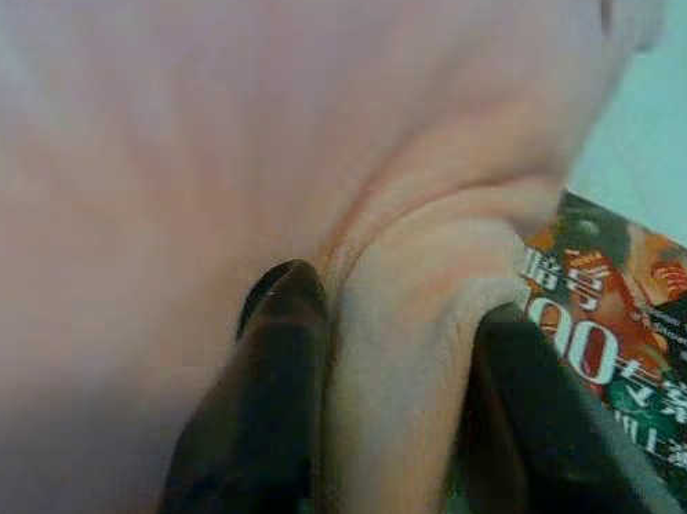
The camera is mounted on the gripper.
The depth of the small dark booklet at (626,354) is 21.0 cm.
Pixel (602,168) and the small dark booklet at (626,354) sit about 10.0 cm from each other.
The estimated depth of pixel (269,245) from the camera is 10.4 cm.
